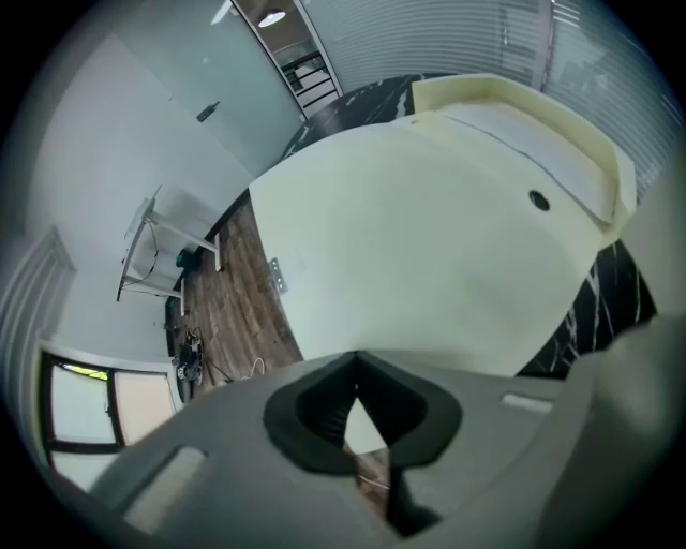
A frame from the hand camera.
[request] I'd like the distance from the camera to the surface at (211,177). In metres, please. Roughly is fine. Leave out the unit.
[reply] 1.26
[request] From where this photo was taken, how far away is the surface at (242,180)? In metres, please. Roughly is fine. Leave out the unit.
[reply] 1.52
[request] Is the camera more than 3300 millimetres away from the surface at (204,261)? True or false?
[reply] False.
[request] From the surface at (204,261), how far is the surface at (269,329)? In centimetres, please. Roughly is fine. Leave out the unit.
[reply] 149
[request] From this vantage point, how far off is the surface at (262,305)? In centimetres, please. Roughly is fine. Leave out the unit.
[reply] 115
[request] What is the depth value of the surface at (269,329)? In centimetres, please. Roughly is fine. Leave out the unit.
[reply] 107
